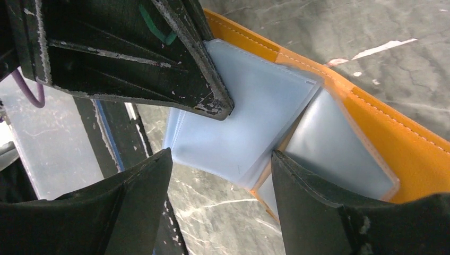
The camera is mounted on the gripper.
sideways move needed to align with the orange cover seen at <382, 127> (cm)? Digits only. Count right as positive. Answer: 8.0
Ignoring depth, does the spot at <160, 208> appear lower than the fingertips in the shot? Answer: yes
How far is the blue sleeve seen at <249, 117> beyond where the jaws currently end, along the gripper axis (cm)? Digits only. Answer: 0.7
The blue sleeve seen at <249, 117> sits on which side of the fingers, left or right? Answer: right
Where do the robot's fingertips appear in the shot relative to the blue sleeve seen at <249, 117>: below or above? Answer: below
